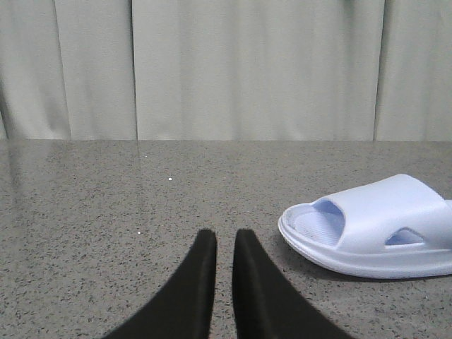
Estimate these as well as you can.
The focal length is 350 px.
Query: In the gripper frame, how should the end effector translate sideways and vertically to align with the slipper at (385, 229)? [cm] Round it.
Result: 12 cm right, 7 cm down.
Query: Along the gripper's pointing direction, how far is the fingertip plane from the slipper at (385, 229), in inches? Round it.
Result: 5 in.
